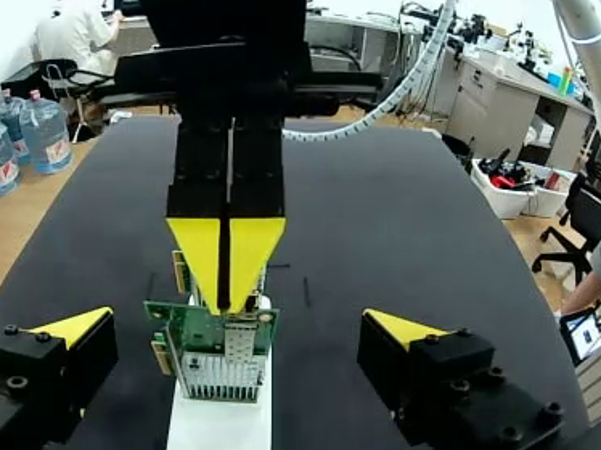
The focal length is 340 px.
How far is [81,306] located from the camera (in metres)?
0.287

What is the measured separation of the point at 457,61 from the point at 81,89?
7.938 ft

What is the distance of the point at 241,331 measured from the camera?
16.2cm

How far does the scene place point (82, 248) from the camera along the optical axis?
0.342 m

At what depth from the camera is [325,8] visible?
90.73 inches

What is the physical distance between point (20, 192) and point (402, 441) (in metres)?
2.008

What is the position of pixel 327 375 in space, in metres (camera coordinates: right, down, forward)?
(0.028, 0.136, 0.286)

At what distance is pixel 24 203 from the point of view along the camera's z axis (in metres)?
1.330

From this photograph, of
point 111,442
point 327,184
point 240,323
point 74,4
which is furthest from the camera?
point 74,4

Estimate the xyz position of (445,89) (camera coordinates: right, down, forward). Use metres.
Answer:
(1.184, -1.008, 2.331)

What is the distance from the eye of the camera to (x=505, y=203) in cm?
168.6

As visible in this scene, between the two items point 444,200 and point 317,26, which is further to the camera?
point 317,26

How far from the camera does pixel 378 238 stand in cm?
43.0

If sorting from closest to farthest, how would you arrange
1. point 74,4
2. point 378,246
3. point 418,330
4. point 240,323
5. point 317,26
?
point 418,330, point 240,323, point 378,246, point 74,4, point 317,26

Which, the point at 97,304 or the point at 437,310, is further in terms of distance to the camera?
the point at 437,310

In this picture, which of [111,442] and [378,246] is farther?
[378,246]

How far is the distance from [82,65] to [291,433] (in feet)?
7.063

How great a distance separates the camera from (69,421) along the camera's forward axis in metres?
0.060

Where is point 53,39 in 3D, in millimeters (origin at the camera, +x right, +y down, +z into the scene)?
(-1411, -1084, 1365)

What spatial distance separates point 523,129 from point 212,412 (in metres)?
2.195

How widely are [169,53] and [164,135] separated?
47.1cm

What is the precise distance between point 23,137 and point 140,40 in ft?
5.133

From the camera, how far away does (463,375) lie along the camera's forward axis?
0.075 metres
